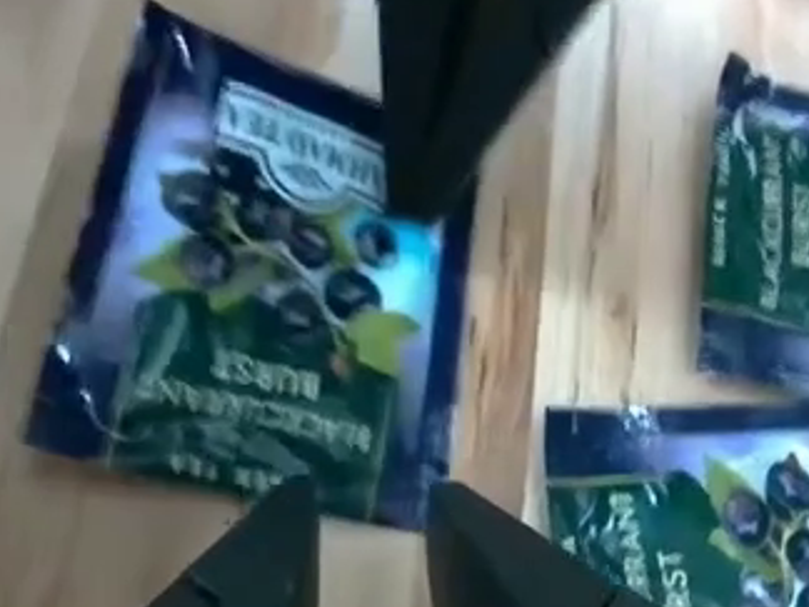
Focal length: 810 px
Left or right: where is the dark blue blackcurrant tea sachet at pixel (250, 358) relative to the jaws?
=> Left.
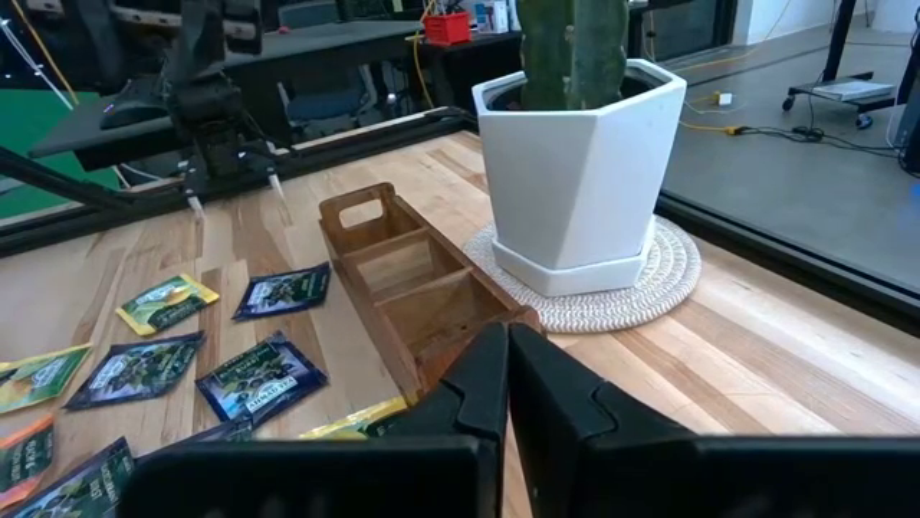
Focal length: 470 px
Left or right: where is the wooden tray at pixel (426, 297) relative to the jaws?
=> Left.
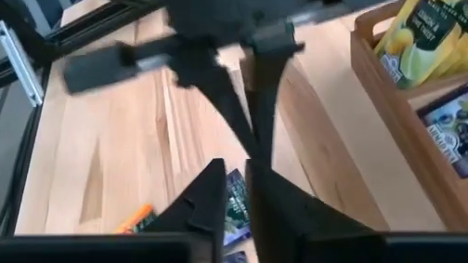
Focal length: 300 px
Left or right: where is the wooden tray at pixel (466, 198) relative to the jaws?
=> Right.
